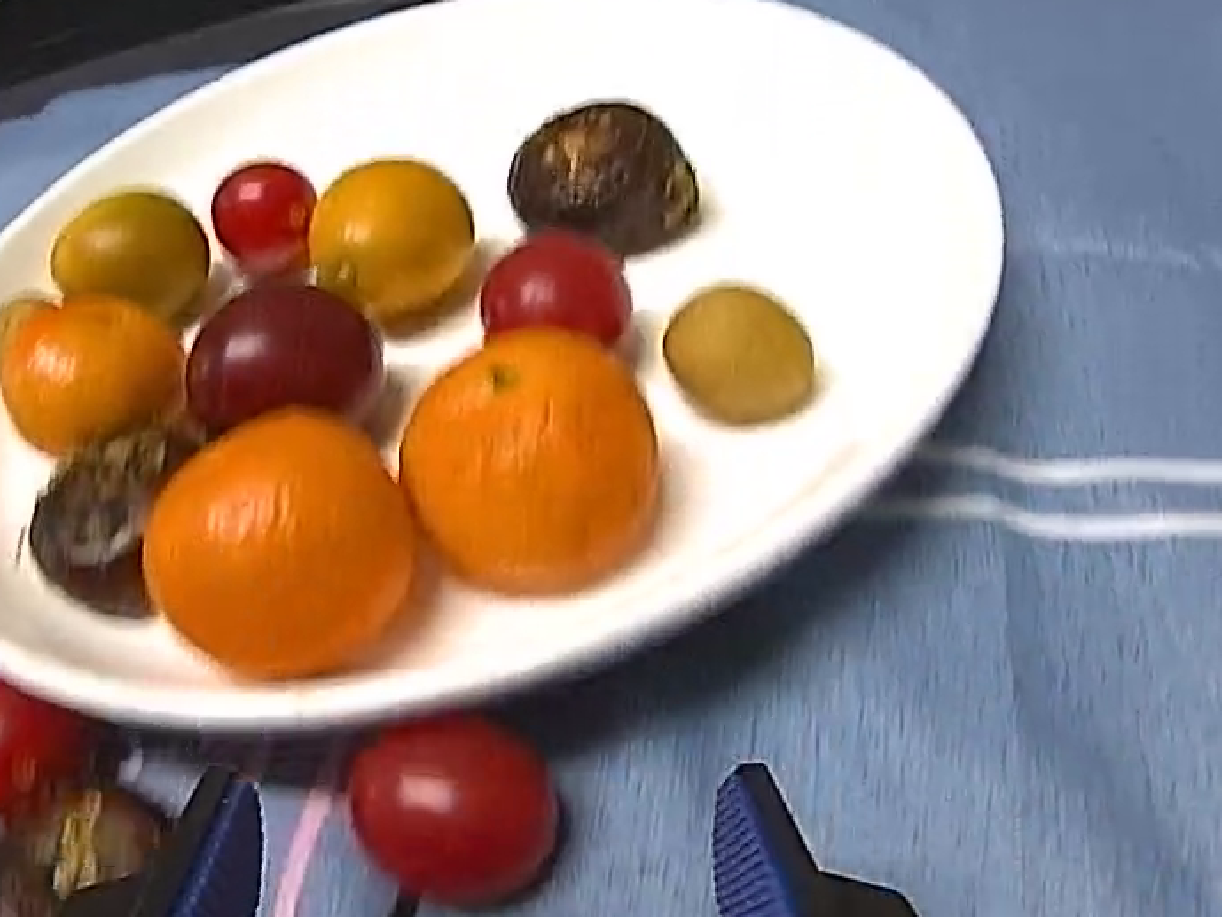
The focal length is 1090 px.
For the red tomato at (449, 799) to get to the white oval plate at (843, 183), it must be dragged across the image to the right.
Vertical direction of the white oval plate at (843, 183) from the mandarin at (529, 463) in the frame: up
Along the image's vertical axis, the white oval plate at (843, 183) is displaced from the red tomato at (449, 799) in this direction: up.
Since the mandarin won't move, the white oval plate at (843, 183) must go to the left in the image to meet it.
